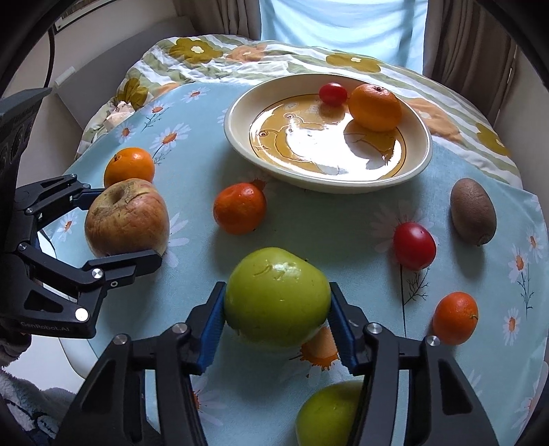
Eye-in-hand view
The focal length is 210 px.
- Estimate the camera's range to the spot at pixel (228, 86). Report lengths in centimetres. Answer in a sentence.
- Seen from the camera, the spot at pixel (228, 86) lies at a depth of 28.5 centimeters.
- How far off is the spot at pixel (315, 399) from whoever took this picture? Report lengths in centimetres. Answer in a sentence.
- The spot at pixel (315, 399) lies at roughly 7.9 centimeters from the camera.
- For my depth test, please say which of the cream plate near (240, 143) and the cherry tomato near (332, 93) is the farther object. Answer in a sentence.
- When the cream plate near (240, 143) and the cherry tomato near (332, 93) are compared by camera distance, the farther is the cherry tomato.
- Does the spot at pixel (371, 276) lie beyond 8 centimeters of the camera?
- Yes
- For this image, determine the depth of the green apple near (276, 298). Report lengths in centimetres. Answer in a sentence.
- From where the picture was taken, the green apple near (276, 298) is about 8.8 centimeters away.
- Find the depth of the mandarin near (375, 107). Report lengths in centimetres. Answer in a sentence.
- From the lens, the mandarin near (375, 107) is about 15.7 centimeters away.
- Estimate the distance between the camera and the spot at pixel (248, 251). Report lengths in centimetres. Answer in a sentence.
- Along the camera's viewing axis, the spot at pixel (248, 251) is 14.9 centimeters out.
